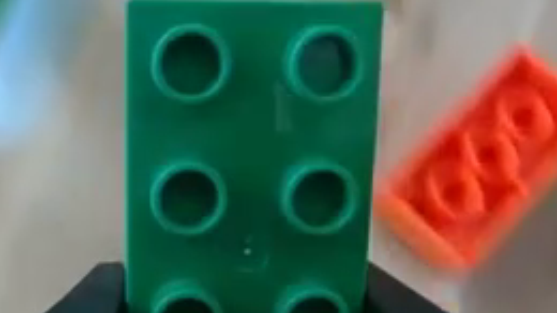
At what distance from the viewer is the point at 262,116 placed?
8.3cm

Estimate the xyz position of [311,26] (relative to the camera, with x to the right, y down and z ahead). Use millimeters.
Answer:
(3, -15, 83)

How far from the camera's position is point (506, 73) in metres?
0.218

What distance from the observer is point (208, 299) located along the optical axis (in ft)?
0.273

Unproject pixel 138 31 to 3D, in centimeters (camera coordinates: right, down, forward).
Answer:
(-1.7, -1.5, 8.1)

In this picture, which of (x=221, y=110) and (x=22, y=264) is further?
(x=22, y=264)

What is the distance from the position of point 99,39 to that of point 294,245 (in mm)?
164

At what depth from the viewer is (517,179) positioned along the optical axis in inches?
8.19

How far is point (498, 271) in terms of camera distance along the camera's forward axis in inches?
8.63

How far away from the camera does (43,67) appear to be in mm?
223

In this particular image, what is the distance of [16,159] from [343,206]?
0.157 metres

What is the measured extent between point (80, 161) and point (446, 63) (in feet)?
0.407

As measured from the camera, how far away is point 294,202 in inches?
3.35

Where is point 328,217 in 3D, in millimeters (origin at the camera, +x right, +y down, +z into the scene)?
(6, 7, 86)

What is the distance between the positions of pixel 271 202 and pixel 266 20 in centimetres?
2.2

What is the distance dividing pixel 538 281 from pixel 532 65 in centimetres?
6.4

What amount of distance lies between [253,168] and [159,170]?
0.011 metres

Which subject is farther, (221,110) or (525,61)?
(525,61)

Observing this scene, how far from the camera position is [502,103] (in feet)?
0.702

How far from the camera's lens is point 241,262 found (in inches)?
3.35

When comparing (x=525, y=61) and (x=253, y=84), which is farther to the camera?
(x=525, y=61)
